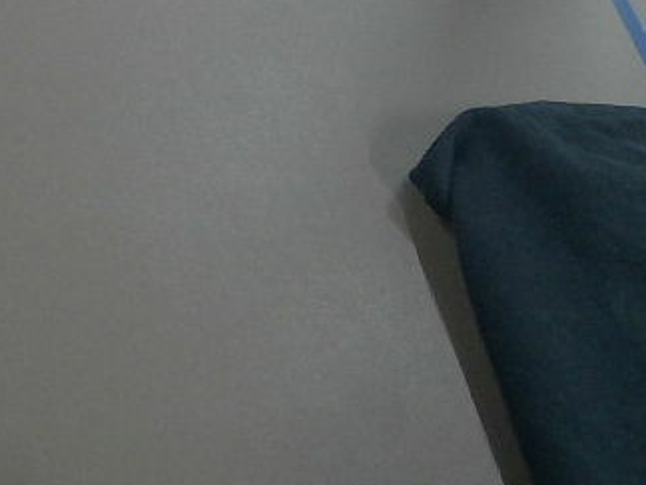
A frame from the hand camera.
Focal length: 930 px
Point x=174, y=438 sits 269mm from the camera.
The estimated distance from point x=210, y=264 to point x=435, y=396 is 84mm.
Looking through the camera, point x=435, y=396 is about 308mm away.
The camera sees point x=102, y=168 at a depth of 309mm.
